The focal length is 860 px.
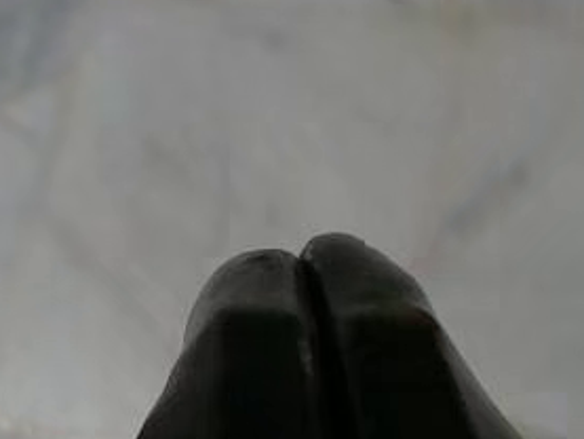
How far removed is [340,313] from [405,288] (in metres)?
0.012

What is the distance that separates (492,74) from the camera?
0.713 m

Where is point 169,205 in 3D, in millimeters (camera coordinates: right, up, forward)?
(-102, 10, 702)

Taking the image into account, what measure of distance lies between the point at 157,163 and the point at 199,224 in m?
0.064

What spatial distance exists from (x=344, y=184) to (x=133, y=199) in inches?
6.88

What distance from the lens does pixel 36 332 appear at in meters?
0.690

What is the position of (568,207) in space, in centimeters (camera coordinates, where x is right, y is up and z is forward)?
(21.7, 0.8, 68.8)

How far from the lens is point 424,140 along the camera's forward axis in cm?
70.2

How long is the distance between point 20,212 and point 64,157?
0.197 feet

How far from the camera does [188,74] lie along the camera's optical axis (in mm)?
726

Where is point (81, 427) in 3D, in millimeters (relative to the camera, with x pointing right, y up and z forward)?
(-170, -168, 676)

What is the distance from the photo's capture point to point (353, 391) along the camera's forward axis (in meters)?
0.065

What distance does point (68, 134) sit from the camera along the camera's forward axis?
72.6 cm

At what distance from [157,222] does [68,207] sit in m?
0.078

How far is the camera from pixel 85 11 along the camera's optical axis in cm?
76.0

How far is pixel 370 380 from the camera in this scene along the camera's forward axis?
0.065 meters

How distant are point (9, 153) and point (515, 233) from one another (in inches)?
16.98

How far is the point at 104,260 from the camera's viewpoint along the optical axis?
0.697 m
